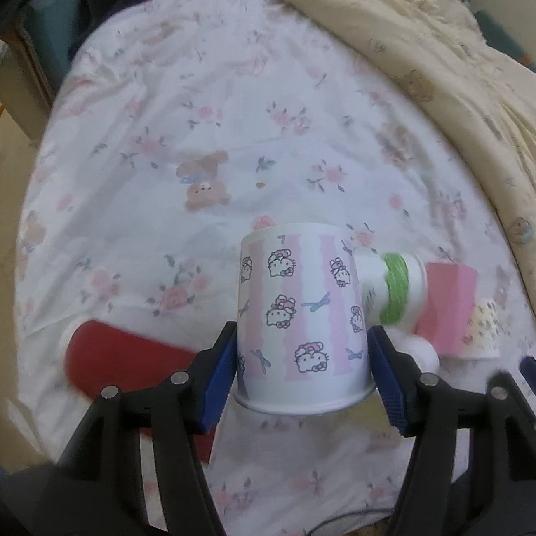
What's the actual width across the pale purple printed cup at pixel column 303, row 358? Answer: 0.051 m
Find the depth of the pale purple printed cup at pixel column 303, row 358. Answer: 0.084 m
